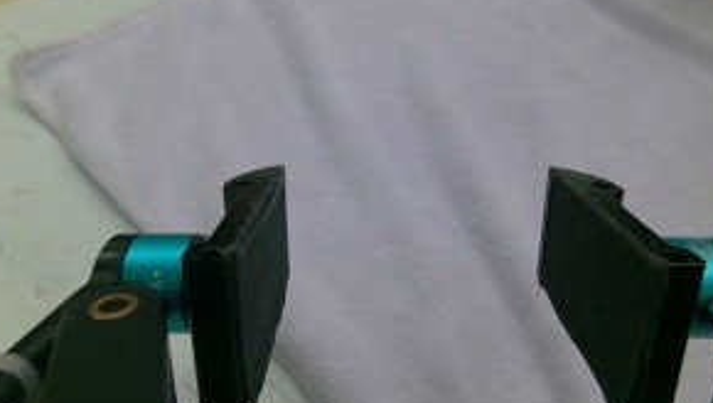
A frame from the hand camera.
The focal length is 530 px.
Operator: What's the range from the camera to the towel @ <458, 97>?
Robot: About 27.1 cm
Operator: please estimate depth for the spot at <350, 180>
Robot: About 23.5 cm
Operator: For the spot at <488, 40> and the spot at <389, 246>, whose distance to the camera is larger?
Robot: The spot at <488, 40>
